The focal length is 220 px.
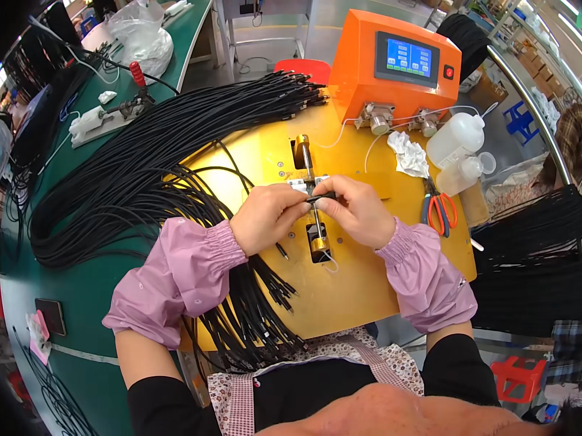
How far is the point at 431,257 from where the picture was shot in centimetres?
22.4

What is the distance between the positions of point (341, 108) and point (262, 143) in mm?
182

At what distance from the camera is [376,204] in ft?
0.802

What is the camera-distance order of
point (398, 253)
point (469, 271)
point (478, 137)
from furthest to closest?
point (469, 271), point (478, 137), point (398, 253)

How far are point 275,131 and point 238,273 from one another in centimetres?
25.3

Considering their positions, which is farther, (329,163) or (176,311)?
(329,163)

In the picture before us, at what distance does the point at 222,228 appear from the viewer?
0.818 ft

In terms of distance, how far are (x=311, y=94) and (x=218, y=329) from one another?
1.418 feet

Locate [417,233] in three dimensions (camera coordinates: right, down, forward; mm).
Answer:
(163, 20, 256)

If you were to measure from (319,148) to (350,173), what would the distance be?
69 millimetres

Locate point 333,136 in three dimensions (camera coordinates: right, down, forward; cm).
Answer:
(7.6, -15.2, 39.0)

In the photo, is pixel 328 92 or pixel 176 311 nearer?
pixel 176 311

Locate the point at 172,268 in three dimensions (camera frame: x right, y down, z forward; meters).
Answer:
(-0.130, 0.055, 0.216)

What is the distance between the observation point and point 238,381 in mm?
209

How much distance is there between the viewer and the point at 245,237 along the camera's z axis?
0.798 feet

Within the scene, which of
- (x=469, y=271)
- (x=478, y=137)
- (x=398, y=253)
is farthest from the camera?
(x=469, y=271)

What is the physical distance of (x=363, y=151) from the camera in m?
0.381

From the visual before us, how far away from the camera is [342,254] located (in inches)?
13.24

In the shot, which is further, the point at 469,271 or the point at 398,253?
the point at 469,271

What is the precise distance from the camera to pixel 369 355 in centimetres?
26.4

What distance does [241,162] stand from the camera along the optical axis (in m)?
0.363

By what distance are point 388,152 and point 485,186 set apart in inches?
30.76

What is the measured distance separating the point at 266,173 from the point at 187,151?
14.4cm
